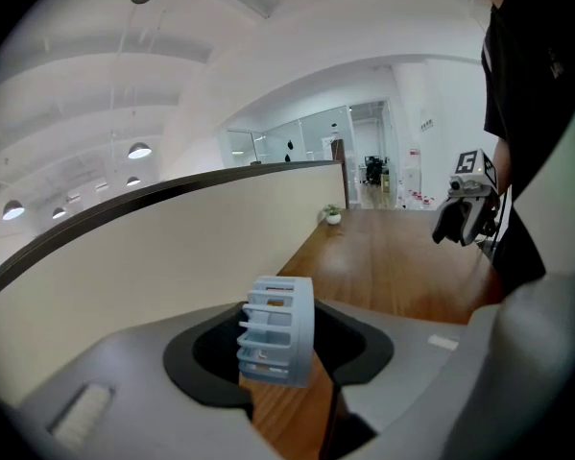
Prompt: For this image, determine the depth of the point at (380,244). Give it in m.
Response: 0.409 meters.

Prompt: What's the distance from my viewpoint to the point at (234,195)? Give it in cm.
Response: 26.3 centimeters.

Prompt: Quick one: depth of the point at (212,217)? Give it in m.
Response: 0.224 meters.

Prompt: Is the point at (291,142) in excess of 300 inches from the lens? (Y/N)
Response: N.

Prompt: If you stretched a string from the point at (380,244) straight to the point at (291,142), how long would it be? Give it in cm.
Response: 408.2 centimeters.

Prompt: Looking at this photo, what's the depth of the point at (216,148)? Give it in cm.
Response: 262.2 centimeters.

